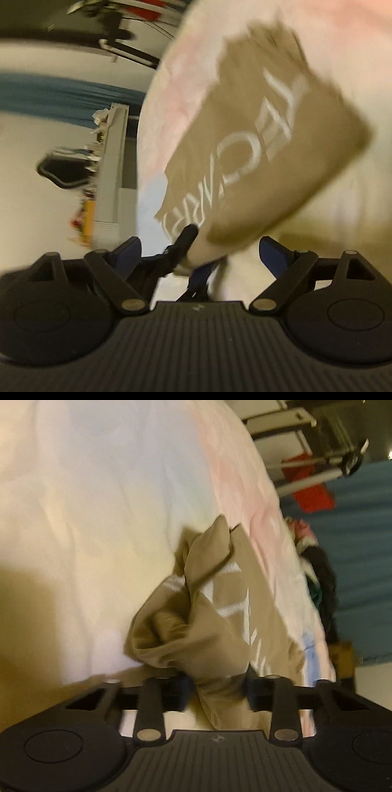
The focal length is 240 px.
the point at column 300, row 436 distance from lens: 123.3 cm.
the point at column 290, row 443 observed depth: 128.7 cm.
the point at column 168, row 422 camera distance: 21.7 cm.
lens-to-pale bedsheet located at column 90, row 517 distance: 12.0 cm.
